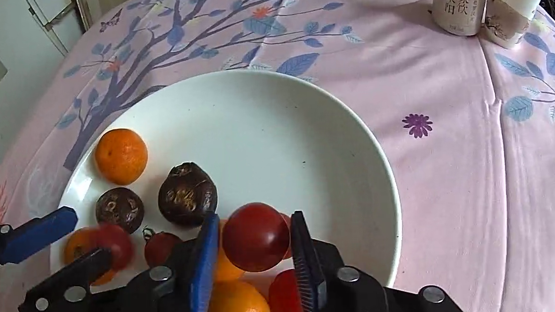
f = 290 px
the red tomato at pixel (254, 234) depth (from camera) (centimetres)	11
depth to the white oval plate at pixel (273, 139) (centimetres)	22
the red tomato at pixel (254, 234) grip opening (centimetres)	3
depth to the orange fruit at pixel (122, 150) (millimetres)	209
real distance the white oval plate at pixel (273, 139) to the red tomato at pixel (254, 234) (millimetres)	117
